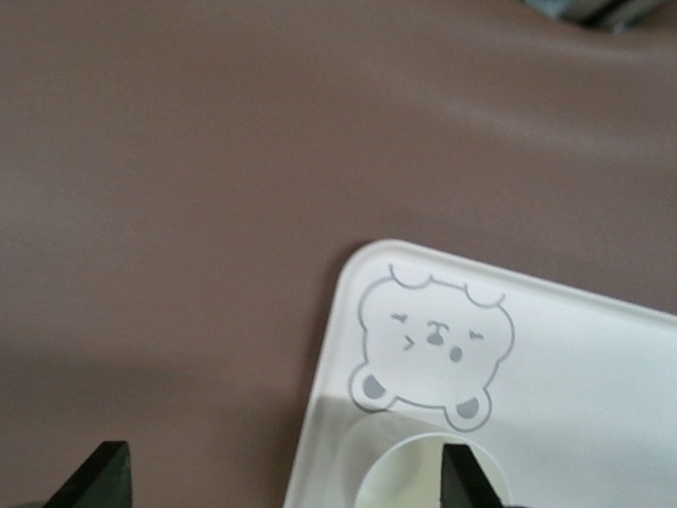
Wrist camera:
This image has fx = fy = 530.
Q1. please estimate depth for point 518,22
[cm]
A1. 35.0 cm

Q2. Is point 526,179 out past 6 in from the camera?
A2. yes

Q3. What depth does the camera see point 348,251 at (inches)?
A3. 12.5 in

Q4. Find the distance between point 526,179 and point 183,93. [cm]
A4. 21.9 cm

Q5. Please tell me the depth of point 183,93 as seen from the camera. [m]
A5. 0.303 m

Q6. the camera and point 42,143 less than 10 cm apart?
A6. no

